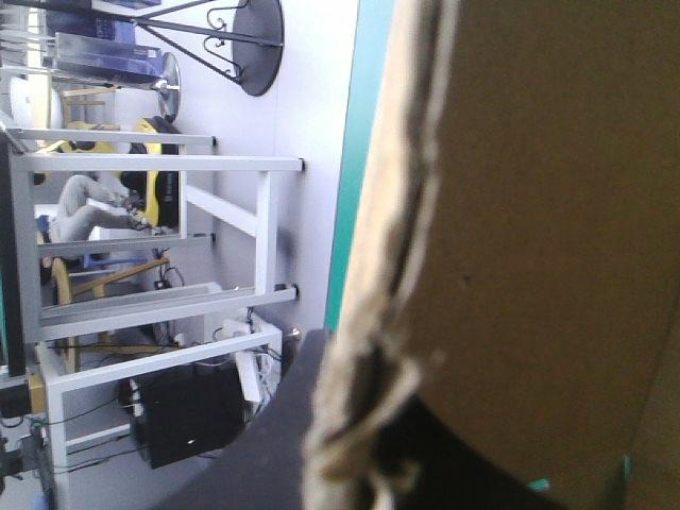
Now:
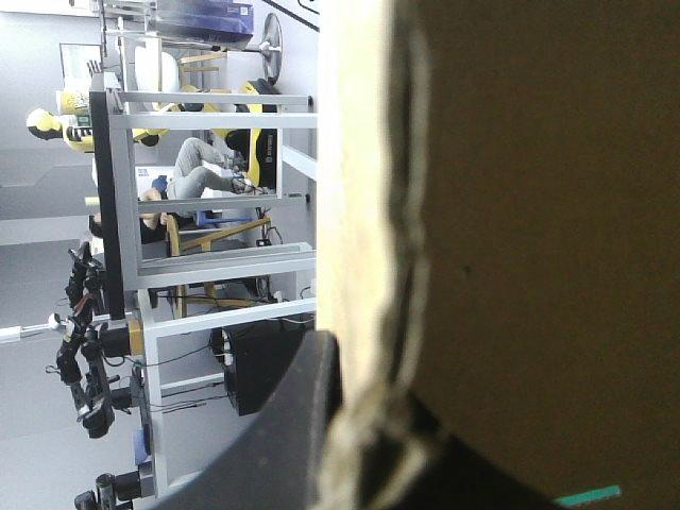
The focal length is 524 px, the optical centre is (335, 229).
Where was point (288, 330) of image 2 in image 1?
[202, 375]
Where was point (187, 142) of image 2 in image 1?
[73, 180]
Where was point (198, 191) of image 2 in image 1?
[86, 232]
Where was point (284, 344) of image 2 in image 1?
[199, 389]
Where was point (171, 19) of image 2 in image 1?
[74, 58]
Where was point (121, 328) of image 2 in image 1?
[18, 386]
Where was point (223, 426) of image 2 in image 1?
[133, 482]
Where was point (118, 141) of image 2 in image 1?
[19, 184]
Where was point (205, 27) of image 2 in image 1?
[110, 67]
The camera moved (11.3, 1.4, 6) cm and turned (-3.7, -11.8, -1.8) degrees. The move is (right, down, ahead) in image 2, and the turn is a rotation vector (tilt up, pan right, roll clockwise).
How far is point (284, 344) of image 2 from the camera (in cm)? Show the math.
Match in image 1: (199, 389)
Lens distortion: small
Without the rotation = (199, 389) rotated by (3.7, 11.8, 1.8) degrees = (307, 346)
Shift in x = 307 - 284 = 23 px
Pixels from centre = 307 - 335 = -28 px
Depth = (focal length × move right - pixels from centre × move ahead) / shift = (524 × 11.3 - (-28) × 6) / 23 = (5921.2 - (-168)) / 23 = 6089.2 / 23 = 264.7 cm
